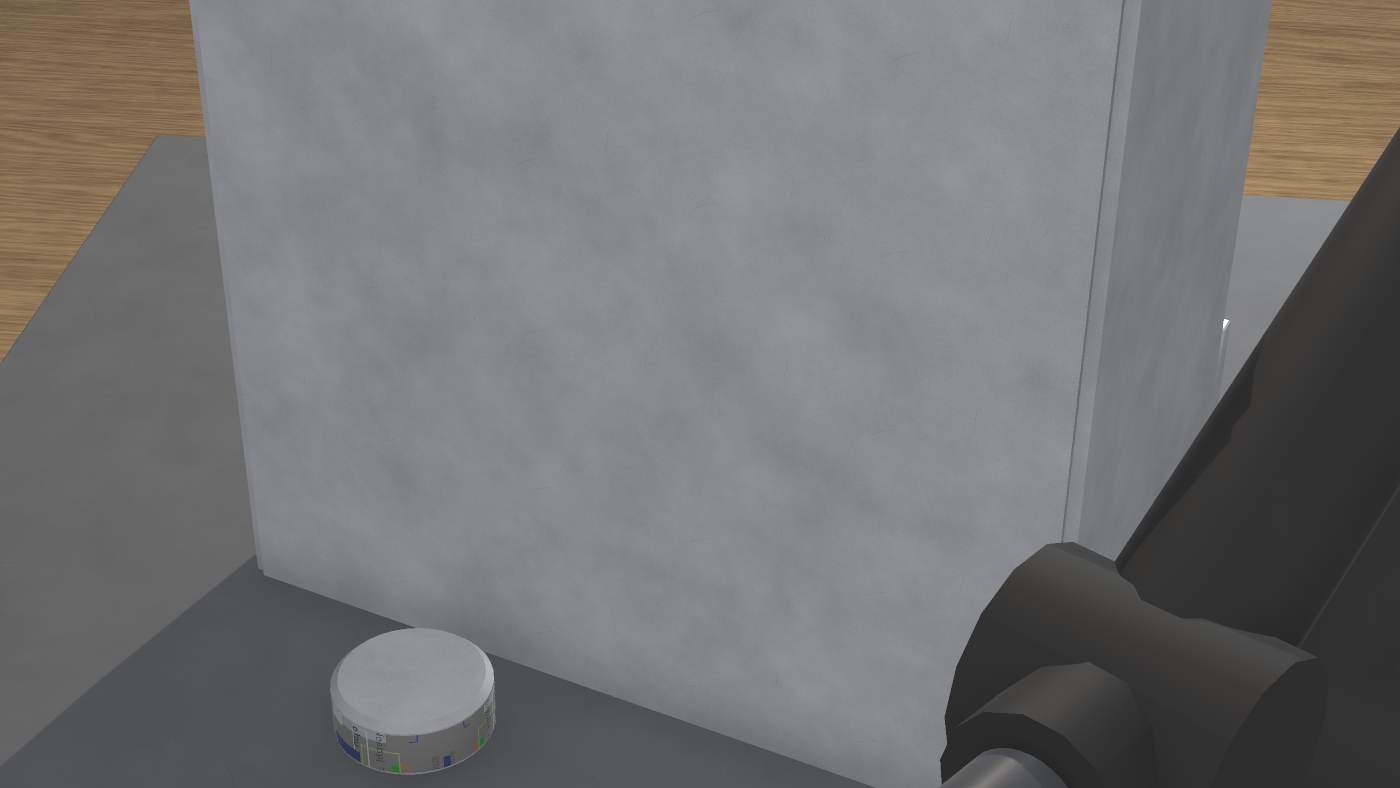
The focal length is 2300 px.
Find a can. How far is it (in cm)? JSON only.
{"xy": [413, 701], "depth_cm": 117.8}
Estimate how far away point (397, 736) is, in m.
1.164
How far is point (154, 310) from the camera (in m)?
1.575
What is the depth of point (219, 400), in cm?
148.0
